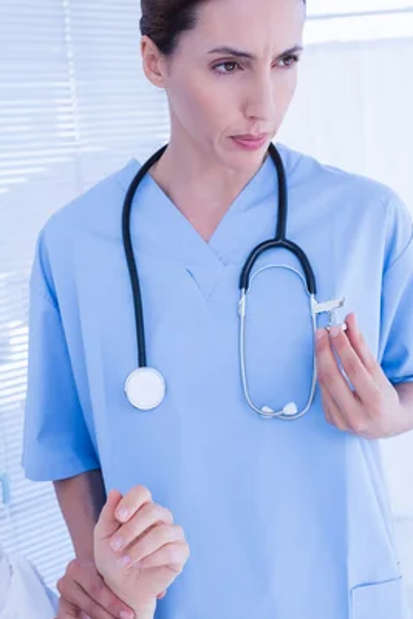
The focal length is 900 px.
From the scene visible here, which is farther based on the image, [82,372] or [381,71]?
[381,71]

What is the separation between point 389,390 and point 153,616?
39 cm

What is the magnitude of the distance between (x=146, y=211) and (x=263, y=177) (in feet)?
0.51

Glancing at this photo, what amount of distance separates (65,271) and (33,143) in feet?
4.64

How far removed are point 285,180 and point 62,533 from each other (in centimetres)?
173

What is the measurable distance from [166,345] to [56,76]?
1631 mm

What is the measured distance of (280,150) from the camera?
3.89ft

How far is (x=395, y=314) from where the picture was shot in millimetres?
1183

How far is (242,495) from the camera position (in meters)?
1.06

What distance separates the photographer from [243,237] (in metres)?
1.12

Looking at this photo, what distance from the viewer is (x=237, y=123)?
102 centimetres

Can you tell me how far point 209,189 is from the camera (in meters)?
1.15

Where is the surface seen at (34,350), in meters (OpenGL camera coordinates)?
(-0.23, -0.05, -1.19)

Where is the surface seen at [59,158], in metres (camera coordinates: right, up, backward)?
(-0.41, 0.42, -2.55)

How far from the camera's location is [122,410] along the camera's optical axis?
42.8 inches

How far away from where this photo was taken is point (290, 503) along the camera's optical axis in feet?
3.47

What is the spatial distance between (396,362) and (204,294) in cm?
29

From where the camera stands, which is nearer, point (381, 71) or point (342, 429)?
point (342, 429)

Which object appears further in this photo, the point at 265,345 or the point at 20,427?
the point at 20,427

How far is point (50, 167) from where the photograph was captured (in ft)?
8.29

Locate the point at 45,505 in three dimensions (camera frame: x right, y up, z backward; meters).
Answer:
(-0.46, -0.56, -2.53)
